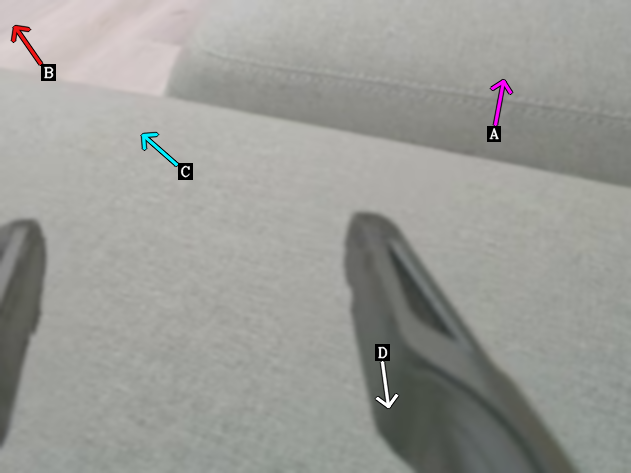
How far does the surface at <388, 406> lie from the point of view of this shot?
9.1 centimetres
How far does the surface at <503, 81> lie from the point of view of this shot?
54.9 centimetres
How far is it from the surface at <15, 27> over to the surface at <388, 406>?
160.7 centimetres
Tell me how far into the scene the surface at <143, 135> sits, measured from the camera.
43.0 centimetres
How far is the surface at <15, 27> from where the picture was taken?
149.0 centimetres
